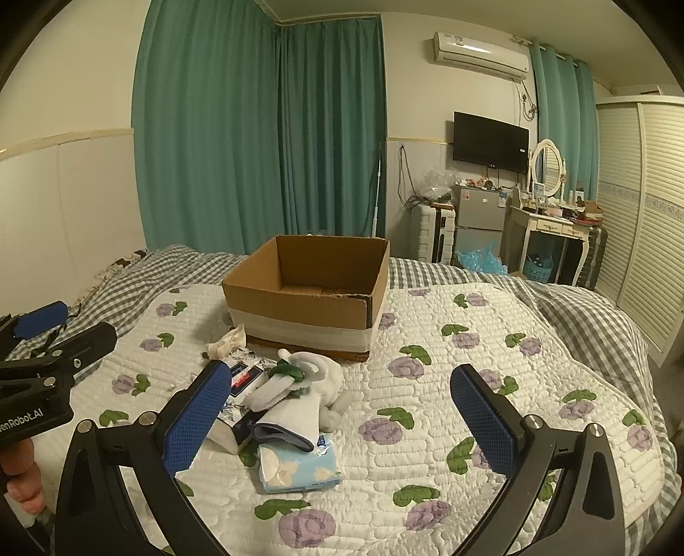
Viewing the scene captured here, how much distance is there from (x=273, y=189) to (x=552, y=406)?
7.215 ft

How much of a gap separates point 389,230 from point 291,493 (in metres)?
2.213

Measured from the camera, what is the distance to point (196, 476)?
18.6cm

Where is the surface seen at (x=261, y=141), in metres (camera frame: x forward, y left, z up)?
(1.696, 0.596, 1.085)

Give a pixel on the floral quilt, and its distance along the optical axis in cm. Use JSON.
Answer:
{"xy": [428, 385], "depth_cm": 31.6}

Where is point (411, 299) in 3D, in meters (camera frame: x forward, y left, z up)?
(0.487, -0.132, -0.024)

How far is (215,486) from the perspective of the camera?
180mm

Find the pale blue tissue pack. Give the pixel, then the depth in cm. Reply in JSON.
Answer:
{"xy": [299, 466], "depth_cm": 19.6}

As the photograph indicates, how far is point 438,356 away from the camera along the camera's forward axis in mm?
355

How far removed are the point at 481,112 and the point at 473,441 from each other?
7.857 feet

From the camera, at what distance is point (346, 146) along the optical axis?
2.019m

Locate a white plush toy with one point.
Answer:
(325, 381)

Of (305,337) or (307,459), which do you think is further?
(305,337)

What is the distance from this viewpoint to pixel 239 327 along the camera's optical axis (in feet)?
1.132

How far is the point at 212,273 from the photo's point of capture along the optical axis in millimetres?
602

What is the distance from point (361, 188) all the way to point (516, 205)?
136.8 centimetres

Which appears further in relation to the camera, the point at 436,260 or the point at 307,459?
the point at 436,260

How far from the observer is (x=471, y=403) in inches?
3.22

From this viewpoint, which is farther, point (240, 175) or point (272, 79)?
point (272, 79)

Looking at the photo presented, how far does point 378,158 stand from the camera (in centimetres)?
206.8
